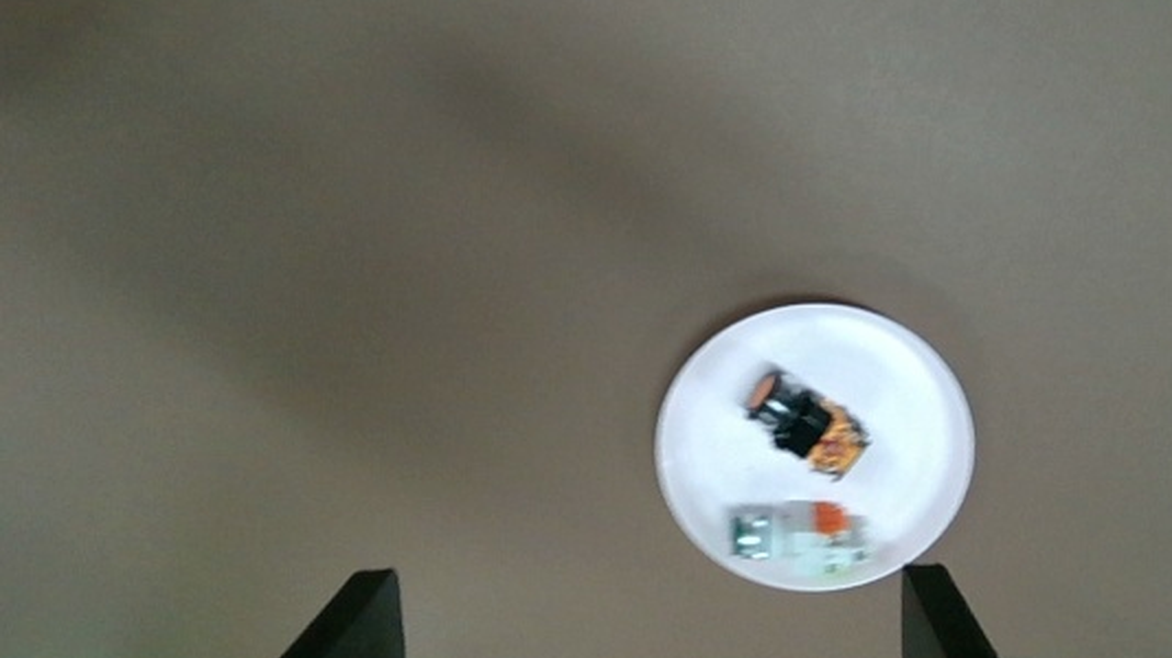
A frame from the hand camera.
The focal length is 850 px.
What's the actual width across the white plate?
I'd estimate 18.7 cm.
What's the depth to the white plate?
Close to 51.9 cm.
